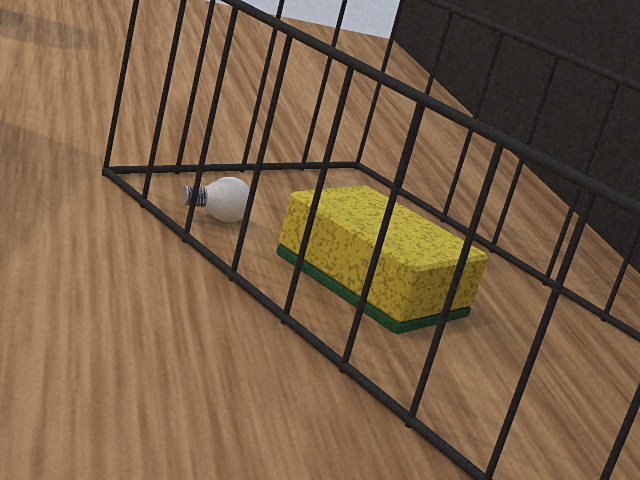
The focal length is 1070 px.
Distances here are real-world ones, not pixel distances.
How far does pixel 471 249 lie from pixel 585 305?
4.11 inches

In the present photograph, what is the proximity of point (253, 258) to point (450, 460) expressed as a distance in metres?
0.19

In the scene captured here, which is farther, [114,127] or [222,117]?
[222,117]

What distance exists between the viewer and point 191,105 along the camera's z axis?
0.66 m

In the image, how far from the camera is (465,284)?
0.56 meters

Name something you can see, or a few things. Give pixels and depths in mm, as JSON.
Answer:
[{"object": "bulb", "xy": [220, 198], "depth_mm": 607}]

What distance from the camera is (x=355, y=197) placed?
601 millimetres

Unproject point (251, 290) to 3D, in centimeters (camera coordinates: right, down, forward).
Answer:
(-3.4, 2.5, 53.7)

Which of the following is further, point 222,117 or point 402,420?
point 222,117

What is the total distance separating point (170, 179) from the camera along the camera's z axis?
66.4cm

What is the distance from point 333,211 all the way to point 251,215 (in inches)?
3.38

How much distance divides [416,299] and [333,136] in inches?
4.05

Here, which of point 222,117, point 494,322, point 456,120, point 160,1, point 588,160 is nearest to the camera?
point 456,120

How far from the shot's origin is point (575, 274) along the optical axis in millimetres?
688

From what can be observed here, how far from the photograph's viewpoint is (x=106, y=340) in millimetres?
465

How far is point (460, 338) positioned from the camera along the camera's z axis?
1.825 ft

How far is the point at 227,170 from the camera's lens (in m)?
0.70

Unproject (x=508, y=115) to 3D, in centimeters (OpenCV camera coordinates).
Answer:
(16.7, -11.0, 94.8)
